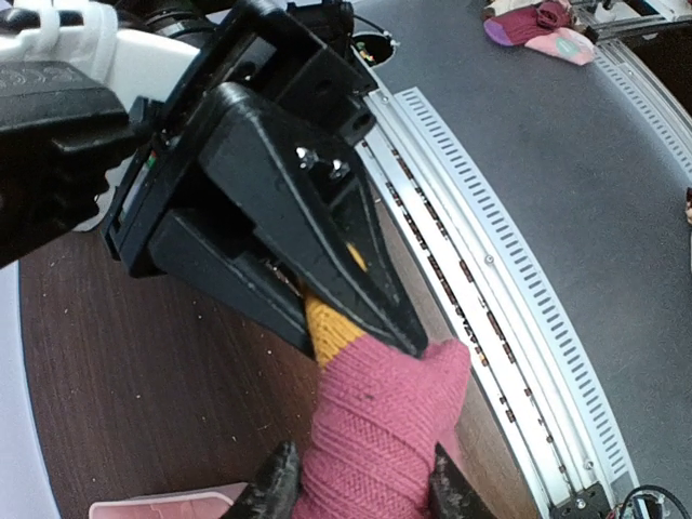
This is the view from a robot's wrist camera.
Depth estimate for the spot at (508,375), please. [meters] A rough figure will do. Looks like 0.37 m.
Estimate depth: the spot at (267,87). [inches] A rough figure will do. Estimated at 4 in.
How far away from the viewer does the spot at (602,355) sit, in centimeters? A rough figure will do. Looks like 35 cm.
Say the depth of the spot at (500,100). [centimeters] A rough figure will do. I'd say 47 cm.
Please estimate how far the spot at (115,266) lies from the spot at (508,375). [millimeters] Estimated: 575 mm.
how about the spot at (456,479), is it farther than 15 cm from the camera No.
